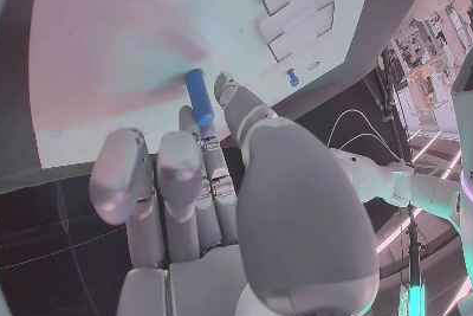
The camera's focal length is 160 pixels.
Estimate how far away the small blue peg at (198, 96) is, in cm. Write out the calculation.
Actual span ≈ 4.7 cm
Edges: (192, 70), (207, 127)
Span in the image = √((207 − 192)² + (127 − 70)²) = 59 px
Distance from the camera = focal length × actual span ÷ span in the image = 160 × 4.7 ÷ 59 = 12.7 cm
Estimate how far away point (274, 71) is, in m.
0.219
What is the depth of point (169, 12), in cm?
8.3
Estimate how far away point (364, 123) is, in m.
0.622
